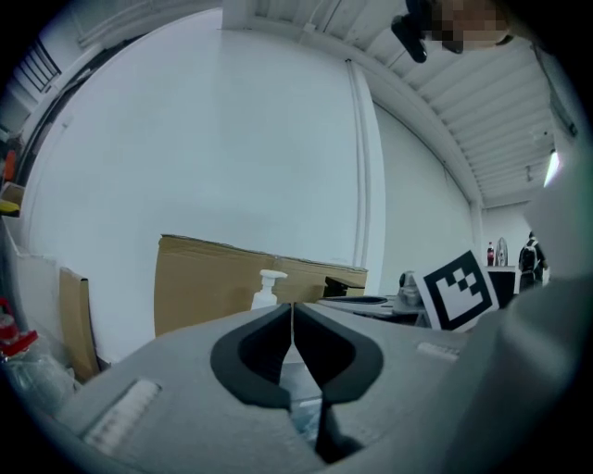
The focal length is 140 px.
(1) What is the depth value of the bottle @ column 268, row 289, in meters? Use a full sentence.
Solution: The depth of the bottle @ column 268, row 289 is 0.255 meters.
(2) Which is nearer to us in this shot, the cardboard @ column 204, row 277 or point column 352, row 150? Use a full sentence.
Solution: Between the cardboard @ column 204, row 277 and point column 352, row 150, the one closer to the camera is the cardboard @ column 204, row 277.
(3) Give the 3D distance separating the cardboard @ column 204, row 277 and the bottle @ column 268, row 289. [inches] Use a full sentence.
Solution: The segment joining the cardboard @ column 204, row 277 and the bottle @ column 268, row 289 has a length of 6.9 inches.
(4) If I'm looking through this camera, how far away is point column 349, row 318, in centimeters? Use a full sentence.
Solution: The camera sees point column 349, row 318 at a depth of 7.6 centimeters.
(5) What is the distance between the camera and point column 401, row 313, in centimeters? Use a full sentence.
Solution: Measured from the camera, point column 401, row 313 is 9.1 centimeters away.
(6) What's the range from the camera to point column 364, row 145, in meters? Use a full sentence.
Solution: Relative to the camera, point column 364, row 145 sits at a depth of 0.530 meters.
